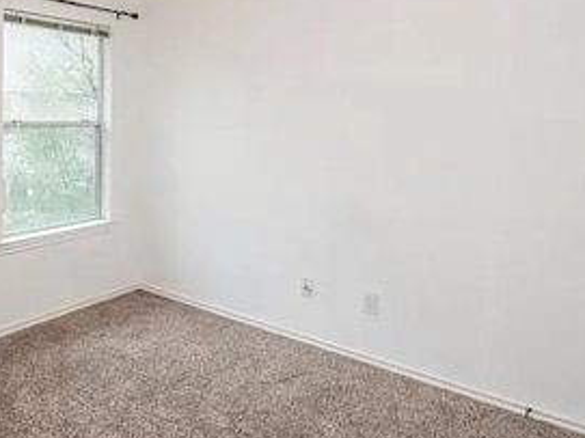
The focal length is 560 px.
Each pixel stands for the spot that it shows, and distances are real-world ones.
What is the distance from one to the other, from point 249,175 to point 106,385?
1.61 meters

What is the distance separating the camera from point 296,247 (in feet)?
12.1

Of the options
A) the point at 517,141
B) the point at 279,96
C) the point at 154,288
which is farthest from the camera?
the point at 154,288

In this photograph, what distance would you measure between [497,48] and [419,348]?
63.8 inches

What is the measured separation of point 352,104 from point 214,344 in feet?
5.51

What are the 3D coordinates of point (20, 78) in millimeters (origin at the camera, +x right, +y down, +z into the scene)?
(-1793, -920, 3392)

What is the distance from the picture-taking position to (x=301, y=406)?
291 cm

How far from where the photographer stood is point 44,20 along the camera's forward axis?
3456 millimetres

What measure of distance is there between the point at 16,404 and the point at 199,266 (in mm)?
1728

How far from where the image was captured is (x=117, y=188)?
416 centimetres

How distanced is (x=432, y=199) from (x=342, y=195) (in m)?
0.53

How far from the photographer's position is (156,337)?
3570 millimetres

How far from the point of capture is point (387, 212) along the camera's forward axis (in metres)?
3.32

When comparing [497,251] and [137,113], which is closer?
[497,251]

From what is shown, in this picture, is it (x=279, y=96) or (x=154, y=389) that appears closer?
(x=154, y=389)

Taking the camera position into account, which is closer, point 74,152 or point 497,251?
point 497,251

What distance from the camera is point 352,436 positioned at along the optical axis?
106 inches

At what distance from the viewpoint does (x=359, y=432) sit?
272cm

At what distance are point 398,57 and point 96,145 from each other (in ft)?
7.38

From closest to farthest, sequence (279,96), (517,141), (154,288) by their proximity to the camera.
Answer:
(517,141), (279,96), (154,288)

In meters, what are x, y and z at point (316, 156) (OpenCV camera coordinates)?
(0.12, -0.40, 3.52)

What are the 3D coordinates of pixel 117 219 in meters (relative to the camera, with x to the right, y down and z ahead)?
(-1.36, 0.00, 4.19)

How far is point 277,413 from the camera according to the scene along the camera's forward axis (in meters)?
2.82
